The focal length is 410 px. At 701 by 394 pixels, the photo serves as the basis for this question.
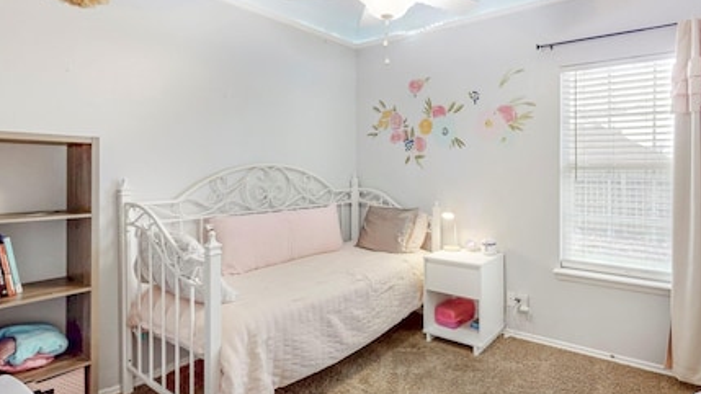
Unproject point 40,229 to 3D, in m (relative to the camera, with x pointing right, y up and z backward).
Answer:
(-1.49, -0.15, -2.26)

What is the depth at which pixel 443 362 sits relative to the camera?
259cm

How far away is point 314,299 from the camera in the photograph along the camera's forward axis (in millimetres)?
2222

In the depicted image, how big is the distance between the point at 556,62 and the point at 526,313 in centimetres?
178

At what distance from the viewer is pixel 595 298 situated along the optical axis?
251 centimetres

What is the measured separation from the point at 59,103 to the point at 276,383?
178cm

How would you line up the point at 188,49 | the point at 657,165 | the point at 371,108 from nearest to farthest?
the point at 657,165, the point at 188,49, the point at 371,108

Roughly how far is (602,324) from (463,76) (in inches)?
79.6

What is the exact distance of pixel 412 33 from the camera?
132 inches

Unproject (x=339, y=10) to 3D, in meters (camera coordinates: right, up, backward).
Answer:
(-0.06, 1.54, -3.36)

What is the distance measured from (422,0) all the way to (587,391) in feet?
7.44

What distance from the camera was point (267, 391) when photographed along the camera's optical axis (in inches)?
74.7

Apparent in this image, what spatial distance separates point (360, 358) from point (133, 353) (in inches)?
51.3

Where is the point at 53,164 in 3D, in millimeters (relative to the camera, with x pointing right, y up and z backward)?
(-1463, 171, -2285)

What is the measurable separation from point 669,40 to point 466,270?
1874 millimetres

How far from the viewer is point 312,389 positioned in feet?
7.76

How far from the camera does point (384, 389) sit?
2.31m

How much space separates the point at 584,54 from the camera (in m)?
2.47

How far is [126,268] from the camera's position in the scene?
249 cm

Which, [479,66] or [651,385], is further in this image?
[479,66]

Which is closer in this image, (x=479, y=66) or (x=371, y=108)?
(x=479, y=66)

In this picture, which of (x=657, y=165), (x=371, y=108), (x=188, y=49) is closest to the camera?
(x=657, y=165)

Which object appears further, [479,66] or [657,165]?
[479,66]
